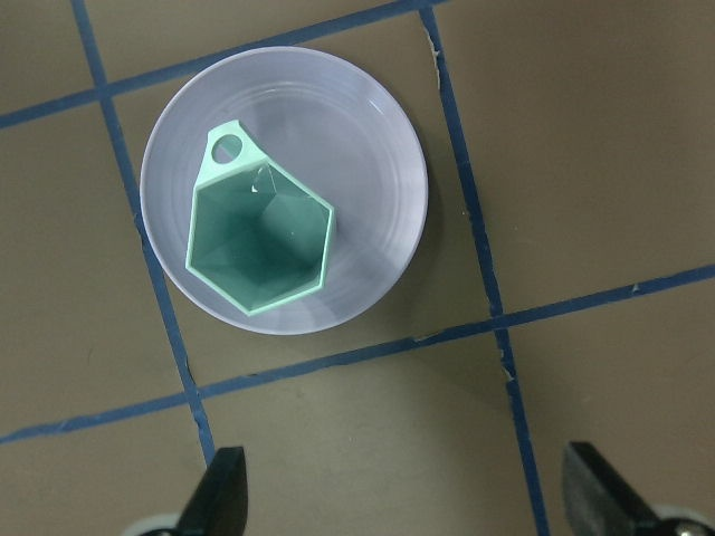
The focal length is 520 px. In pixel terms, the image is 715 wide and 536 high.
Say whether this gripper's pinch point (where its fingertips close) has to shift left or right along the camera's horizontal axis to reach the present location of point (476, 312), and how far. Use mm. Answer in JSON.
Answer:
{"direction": "right", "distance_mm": 74}

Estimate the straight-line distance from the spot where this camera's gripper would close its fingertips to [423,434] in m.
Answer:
0.250

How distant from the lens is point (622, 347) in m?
0.384

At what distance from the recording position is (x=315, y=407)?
39.9cm

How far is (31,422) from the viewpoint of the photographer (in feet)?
1.346

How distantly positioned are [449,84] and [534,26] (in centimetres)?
7.0

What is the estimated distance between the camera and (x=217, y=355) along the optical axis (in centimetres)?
39.9

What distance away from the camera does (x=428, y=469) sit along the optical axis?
401 millimetres

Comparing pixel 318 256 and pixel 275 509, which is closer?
pixel 318 256

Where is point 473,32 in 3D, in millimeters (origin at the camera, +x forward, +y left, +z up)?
(366, -80, 168)

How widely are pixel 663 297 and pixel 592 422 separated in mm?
107

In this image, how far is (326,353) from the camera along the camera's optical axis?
1.295 ft

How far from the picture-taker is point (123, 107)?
383mm

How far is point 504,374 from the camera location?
39.0 centimetres

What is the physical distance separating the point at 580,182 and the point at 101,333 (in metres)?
0.377

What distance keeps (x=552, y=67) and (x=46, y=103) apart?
37.1 cm

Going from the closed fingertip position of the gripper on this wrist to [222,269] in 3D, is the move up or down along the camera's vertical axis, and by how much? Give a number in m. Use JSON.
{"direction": "up", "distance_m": 0.058}

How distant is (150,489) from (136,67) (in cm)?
32.5

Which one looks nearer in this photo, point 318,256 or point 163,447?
point 318,256

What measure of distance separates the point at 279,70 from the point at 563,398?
316 millimetres

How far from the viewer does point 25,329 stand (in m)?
0.403

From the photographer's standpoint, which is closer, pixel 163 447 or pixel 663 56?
pixel 663 56

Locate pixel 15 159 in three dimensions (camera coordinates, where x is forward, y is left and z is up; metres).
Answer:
(0.390, 0.261, 0.084)

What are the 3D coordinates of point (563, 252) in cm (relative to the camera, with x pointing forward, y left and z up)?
(37.9, -14.9, 1.3)

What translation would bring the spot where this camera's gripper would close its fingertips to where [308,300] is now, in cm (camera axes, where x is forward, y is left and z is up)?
(22.2, 5.0, 3.5)
